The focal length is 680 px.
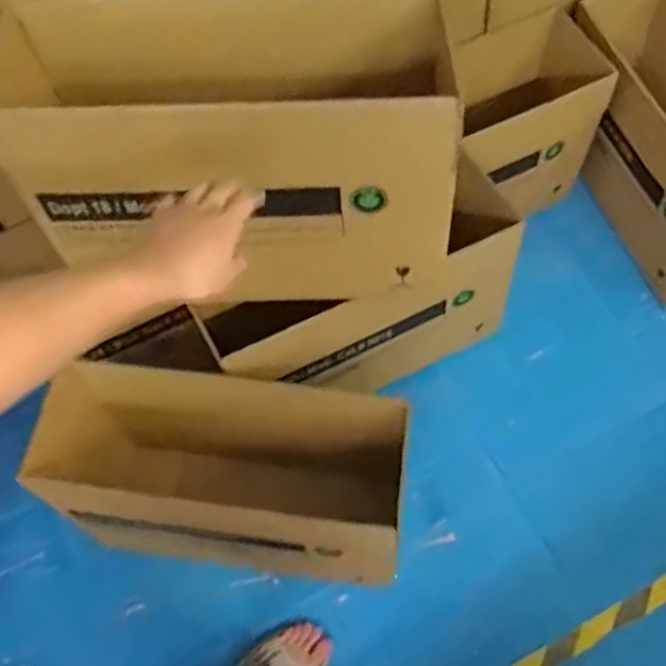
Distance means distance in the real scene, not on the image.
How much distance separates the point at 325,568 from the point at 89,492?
0.45 m

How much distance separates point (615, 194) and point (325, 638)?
1.09m

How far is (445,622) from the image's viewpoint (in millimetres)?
1191

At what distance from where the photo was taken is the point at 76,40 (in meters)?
0.92

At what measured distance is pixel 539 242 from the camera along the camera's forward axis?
1535 mm

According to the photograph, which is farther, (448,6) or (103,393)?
(448,6)

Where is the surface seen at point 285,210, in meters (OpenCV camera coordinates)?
(-0.060, -0.157, 0.902)

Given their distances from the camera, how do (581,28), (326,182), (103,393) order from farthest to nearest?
(581,28)
(103,393)
(326,182)

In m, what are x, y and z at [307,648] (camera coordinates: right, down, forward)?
(-0.043, 0.549, 1.156)

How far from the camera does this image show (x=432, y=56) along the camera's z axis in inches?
35.91

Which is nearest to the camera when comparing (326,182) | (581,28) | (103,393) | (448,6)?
(326,182)

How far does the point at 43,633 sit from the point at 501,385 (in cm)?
99.6

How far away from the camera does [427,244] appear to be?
0.98 meters

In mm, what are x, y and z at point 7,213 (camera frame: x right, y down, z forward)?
(-513, -187, 1132)

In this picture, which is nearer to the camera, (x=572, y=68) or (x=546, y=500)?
(x=546, y=500)

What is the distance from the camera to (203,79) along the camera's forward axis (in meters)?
0.97

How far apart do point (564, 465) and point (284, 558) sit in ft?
1.88

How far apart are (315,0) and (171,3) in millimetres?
181

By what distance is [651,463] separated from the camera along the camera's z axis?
4.315 ft

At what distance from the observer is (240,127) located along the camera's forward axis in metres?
0.81

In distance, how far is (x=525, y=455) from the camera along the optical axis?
4.355 feet

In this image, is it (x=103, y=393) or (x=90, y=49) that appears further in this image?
(x=103, y=393)

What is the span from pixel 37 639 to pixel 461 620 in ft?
2.56
